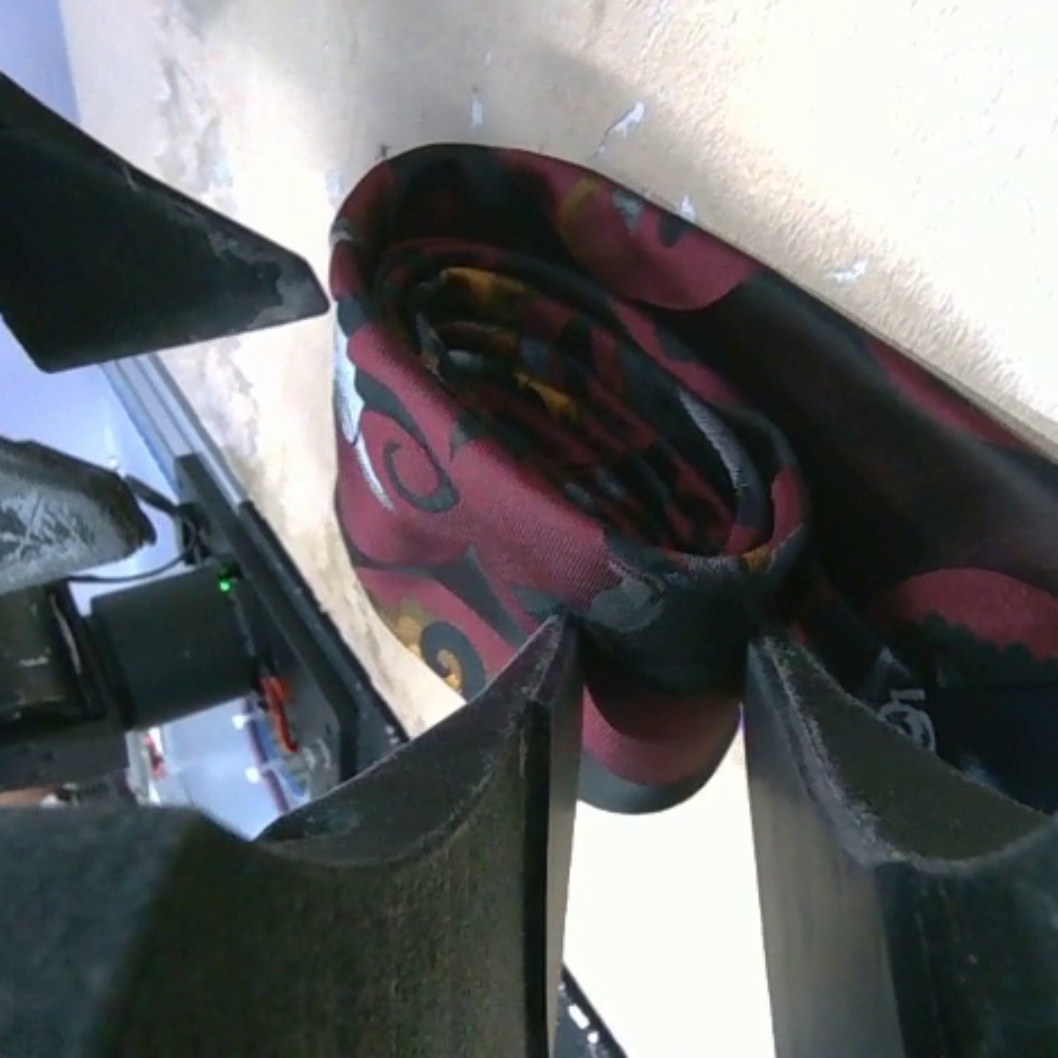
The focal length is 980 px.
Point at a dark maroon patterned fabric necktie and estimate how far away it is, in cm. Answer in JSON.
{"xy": [658, 460], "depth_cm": 16.0}
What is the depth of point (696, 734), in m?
0.15
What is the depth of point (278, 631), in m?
0.41
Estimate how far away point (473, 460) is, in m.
0.14
